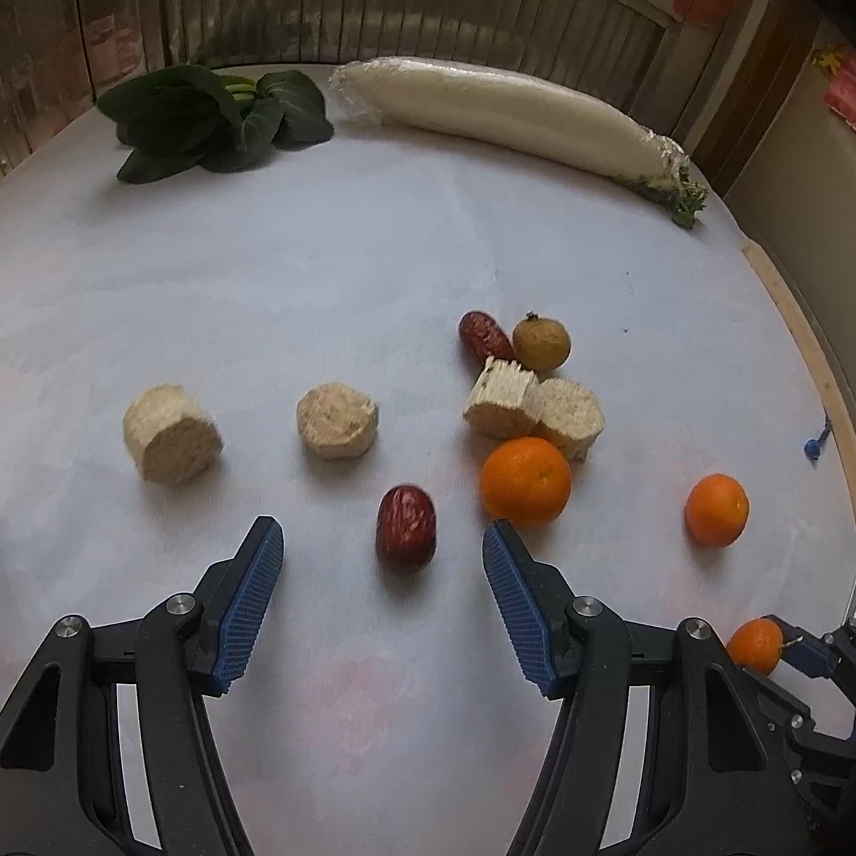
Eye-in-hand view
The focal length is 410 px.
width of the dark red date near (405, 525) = 1.8 cm
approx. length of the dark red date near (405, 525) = 2.6 cm
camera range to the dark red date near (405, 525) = 11.7 cm
